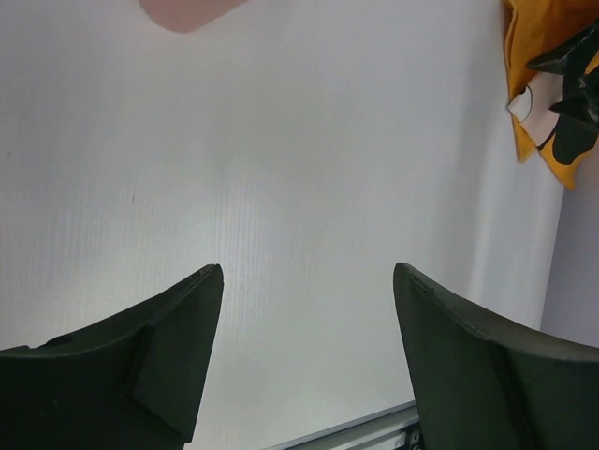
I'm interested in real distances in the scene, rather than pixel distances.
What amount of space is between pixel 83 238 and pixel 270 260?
0.17 m

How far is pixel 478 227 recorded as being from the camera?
553mm

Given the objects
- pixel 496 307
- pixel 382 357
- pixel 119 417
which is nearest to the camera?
pixel 119 417

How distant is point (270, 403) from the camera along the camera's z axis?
401 mm

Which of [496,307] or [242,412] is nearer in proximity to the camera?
[242,412]

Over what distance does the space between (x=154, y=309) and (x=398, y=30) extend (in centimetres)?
43.3

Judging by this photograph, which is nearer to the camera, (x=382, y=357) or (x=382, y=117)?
(x=382, y=117)

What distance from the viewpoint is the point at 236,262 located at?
355 mm

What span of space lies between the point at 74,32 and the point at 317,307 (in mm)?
331

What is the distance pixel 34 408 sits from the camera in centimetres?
5.3

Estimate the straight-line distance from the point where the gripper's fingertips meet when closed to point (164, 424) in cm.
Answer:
7.5

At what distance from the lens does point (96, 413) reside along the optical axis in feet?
0.21

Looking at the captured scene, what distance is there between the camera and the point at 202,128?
320 millimetres

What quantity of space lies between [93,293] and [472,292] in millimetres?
515

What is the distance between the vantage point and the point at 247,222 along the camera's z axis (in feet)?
1.16

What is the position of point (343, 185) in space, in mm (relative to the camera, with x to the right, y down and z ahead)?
(44, -45, 408)

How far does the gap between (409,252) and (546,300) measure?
428 mm

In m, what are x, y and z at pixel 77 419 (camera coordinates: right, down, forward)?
(-0.038, 0.033, 0.061)

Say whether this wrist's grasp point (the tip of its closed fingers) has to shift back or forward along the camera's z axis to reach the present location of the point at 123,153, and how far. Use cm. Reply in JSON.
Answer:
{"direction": "forward", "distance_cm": 14.1}

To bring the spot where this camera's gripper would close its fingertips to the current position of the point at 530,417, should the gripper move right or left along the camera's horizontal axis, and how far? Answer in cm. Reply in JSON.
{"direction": "right", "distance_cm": 3.6}

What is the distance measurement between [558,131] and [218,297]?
67.8 centimetres

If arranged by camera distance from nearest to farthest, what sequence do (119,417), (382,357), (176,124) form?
(119,417)
(176,124)
(382,357)

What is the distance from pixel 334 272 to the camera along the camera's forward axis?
416 mm

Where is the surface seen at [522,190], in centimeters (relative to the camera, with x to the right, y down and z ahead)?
(36.5, -5.8, 60.6)

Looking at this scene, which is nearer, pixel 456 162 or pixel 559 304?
pixel 456 162

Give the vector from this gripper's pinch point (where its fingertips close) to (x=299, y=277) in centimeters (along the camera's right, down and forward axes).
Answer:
(-0.7, 3.6, 24.4)

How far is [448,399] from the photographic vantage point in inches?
3.52
